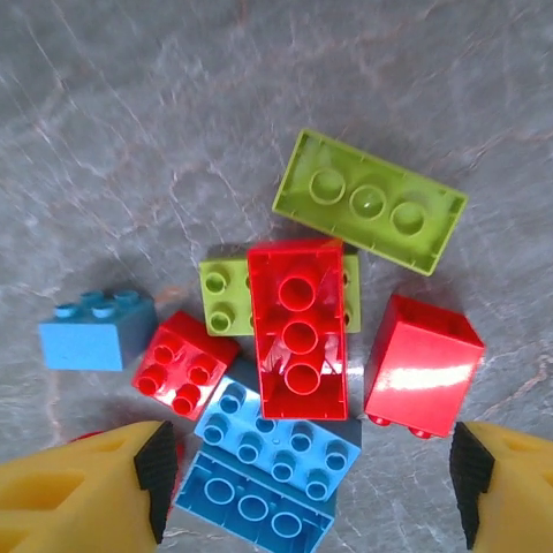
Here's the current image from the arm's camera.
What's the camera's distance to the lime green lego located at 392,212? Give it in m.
0.163
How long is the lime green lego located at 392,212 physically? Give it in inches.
2.5
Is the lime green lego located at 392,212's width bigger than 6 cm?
Nope.
